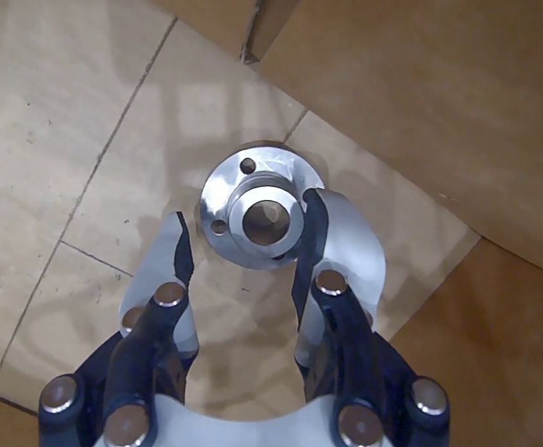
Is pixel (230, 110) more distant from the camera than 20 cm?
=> No
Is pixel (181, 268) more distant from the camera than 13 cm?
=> No
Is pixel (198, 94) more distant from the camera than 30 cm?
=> No
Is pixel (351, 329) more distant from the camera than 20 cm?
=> No
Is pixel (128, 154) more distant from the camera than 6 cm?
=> Yes
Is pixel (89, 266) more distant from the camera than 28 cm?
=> No
